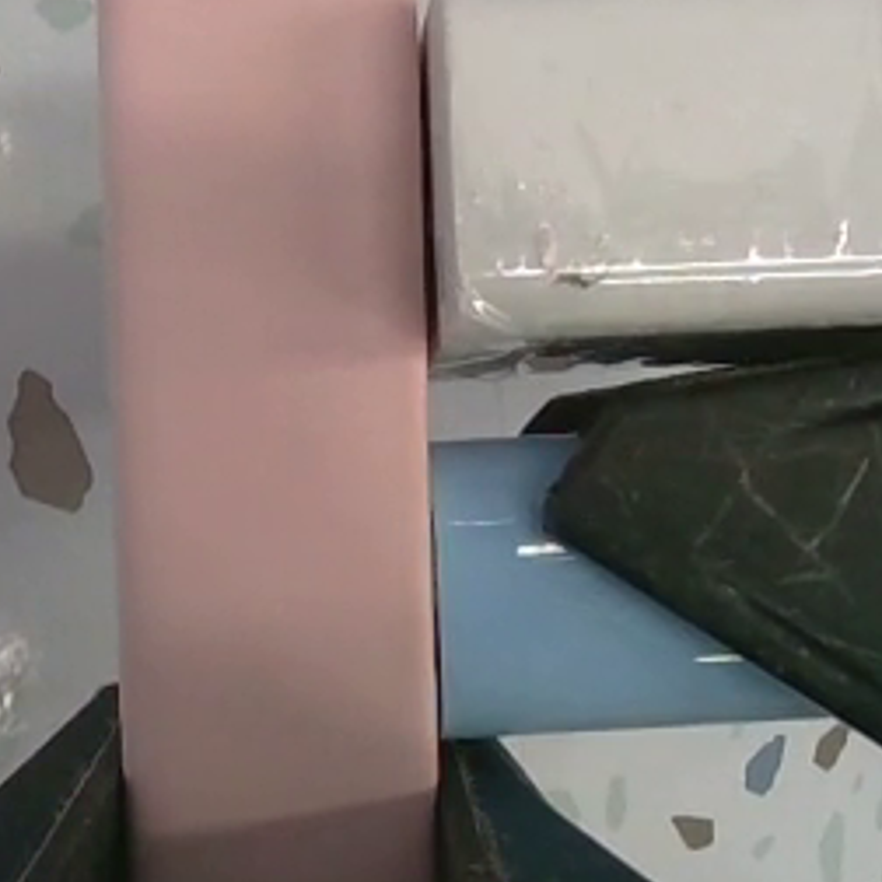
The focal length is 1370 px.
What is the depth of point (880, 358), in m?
0.106
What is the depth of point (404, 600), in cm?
11.3
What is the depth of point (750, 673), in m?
0.117
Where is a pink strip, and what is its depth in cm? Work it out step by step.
Location: (260, 47)
Endpoints: (123, 602), (427, 591)
Span in the image = sqrt((427 - 123)**2 + (602 - 591)**2) = 304 px
Real span ~ 2.5 cm
Distance = focal length * real span / span in the image = 1370 * 2.5 / 304 = 11.3 cm
